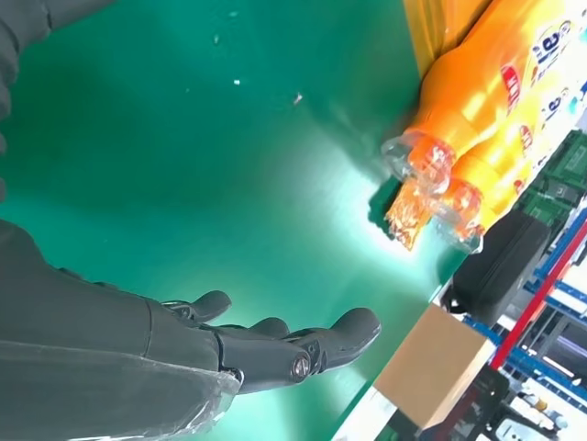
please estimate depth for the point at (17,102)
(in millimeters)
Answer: 141 millimeters
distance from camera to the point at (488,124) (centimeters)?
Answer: 33.5 centimeters
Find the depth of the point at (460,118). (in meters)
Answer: 0.326 meters
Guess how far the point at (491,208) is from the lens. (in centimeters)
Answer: 45.2 centimeters
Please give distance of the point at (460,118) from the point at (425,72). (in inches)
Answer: 2.0 inches
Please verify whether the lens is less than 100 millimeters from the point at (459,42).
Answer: nope
